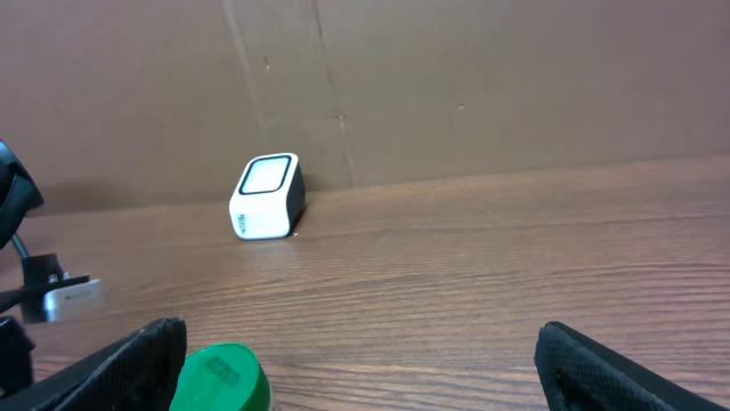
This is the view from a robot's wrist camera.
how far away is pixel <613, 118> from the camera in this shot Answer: 53.0 centimetres
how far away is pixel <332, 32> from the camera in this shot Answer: 55.6 centimetres
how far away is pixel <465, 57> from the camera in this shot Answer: 53.5 centimetres
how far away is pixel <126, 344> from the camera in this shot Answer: 7.6 centimetres
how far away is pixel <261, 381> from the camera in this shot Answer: 21.9 centimetres
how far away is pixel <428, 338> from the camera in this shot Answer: 32.4 centimetres
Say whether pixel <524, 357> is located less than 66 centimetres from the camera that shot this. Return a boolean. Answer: True
